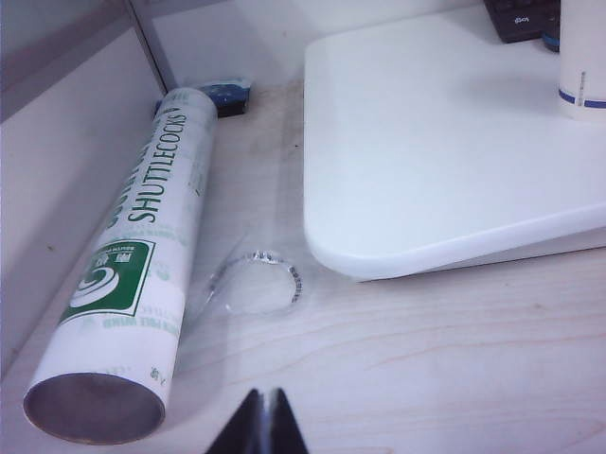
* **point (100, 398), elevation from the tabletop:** 0.03 metres
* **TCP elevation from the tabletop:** 0.13 metres
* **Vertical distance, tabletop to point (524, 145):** 0.06 metres
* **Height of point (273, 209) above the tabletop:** 0.00 metres
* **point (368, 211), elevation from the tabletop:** 0.06 metres
